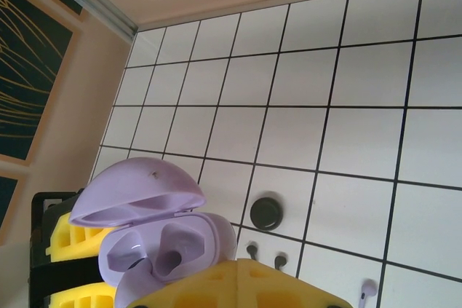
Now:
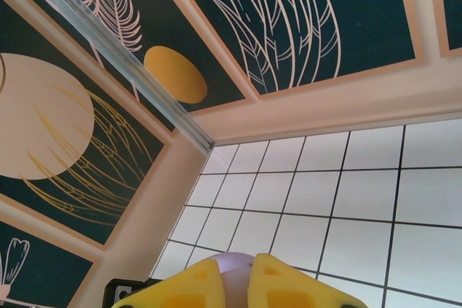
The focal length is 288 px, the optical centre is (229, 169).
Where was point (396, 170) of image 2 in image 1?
[336, 48]
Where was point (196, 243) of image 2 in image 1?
[131, 146]
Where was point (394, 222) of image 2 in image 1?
[329, 106]
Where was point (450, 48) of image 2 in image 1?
out of view
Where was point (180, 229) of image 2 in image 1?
[112, 133]
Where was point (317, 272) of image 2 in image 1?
[254, 163]
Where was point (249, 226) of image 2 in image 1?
[185, 122]
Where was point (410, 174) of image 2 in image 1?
[349, 53]
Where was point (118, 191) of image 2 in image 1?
[26, 96]
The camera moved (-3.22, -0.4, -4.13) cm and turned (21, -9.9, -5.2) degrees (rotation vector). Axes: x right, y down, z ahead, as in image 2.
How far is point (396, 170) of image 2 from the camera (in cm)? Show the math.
Match in image 1: (336, 48)
Lens distortion: small
Without the rotation = (336, 48) rotated by (-21, 9.9, 5.2) degrees = (393, 167)
Parallax in x = 393 − 396 = -3 px, too small to triangulate
Depth ≈ 48.6 cm
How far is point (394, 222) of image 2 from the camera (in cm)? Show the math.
Match in image 1: (329, 106)
Lens distortion: small
Without the rotation = (329, 106) rotated by (-21, 9.9, 5.2) degrees = (389, 225)
Parallax in x = 389 − 394 = -5 px, too small to triangulate
Depth ≈ 43.9 cm
